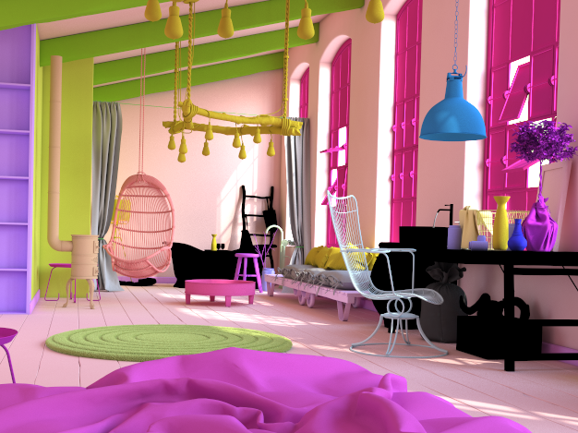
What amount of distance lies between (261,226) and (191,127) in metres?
4.68

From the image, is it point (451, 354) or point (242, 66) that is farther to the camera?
point (242, 66)

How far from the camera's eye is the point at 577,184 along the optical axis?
19.6 feet

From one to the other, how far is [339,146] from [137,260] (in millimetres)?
4071

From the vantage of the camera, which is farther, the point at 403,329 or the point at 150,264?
the point at 150,264

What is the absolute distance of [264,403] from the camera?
2.18m

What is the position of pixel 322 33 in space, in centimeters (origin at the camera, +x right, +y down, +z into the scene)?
(50, -273, 1239)

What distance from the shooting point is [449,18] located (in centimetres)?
817

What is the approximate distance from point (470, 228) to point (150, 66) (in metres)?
6.77

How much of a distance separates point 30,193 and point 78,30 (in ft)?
7.41

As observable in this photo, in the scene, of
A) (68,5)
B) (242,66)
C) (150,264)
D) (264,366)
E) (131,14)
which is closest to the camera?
(264,366)

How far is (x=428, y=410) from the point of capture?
2.36 metres

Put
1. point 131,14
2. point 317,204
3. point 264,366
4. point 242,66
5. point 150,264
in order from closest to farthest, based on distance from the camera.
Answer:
point 264,366, point 131,14, point 150,264, point 317,204, point 242,66

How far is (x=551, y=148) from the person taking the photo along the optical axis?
19.1 ft

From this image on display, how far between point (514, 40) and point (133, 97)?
26.5 feet

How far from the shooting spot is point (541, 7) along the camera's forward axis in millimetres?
6958

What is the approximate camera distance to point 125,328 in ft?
22.7

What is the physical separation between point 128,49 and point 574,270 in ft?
20.5

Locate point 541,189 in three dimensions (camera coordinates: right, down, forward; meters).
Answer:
(1.80, -0.19, 5.86)

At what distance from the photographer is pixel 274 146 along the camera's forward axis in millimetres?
14640

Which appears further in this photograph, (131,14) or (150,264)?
(150,264)

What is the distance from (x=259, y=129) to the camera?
9854 mm

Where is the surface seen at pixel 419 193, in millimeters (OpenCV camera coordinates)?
(1382, -241, 8693)
